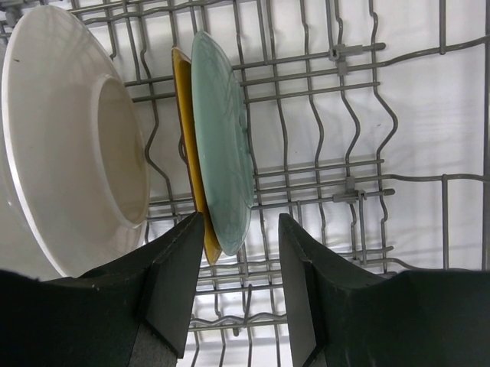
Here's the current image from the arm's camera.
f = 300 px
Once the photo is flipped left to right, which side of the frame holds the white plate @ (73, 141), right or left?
Right.
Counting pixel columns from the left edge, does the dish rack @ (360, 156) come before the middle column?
No.
